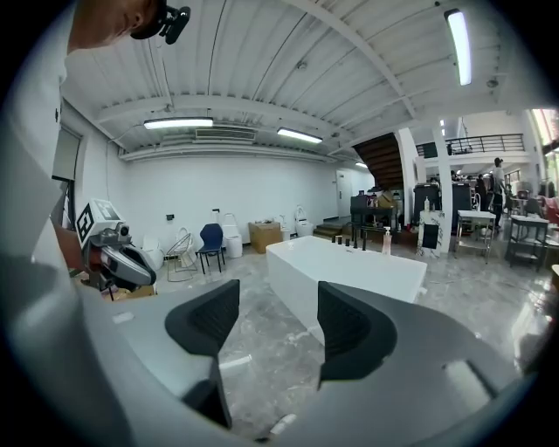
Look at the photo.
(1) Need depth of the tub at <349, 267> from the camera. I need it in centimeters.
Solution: ~97.4 centimeters.
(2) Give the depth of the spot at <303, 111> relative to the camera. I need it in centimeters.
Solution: ~221.4 centimeters.
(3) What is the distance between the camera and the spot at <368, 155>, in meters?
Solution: ~3.601 meters.
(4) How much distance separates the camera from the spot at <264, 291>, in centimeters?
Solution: ~159.1 centimeters.
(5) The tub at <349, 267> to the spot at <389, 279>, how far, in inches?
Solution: ~12.8 inches.
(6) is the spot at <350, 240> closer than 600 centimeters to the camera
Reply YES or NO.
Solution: YES.
